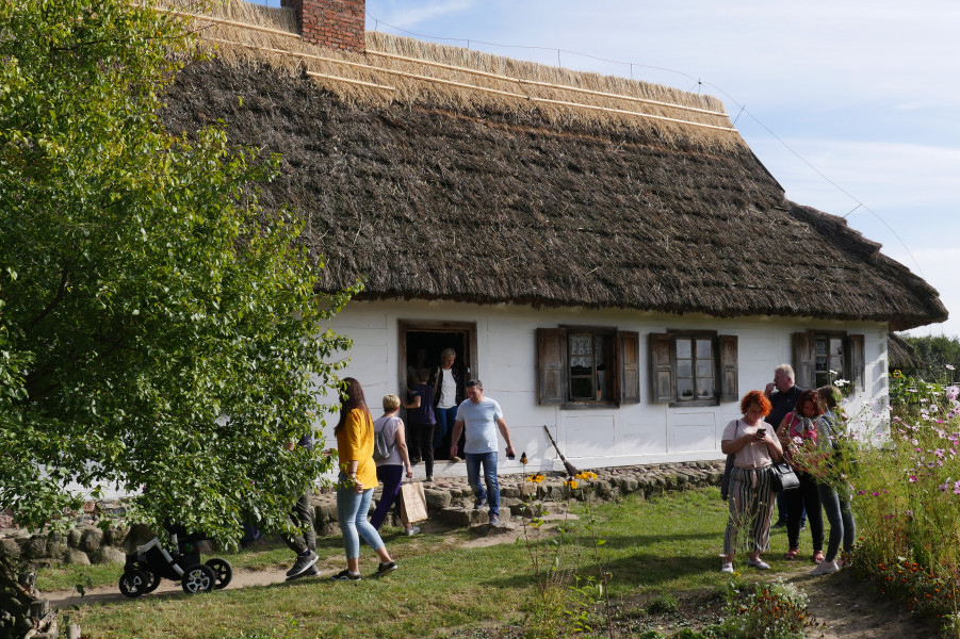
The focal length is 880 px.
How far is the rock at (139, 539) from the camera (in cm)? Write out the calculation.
Opposite edges: (123, 548), (154, 525)
Physical size ~ 35.9 cm
Size in pixels = sqrt((154 - 123)**2 + (548 - 525)**2) = 39 px
Distance from the camera = focal length * physical size / size in pixels = 880 * 35.9 / 39 = 810.1 cm
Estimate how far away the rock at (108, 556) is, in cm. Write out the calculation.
Opposite edges: (91, 554), (125, 556)
Physical size ~ 30.5 cm
Size in pixels = sqrt((125 - 91)**2 + (556 - 554)**2) = 34 px
Distance from the camera = focal length * physical size / size in pixels = 880 * 30.5 / 34 = 789.4 cm
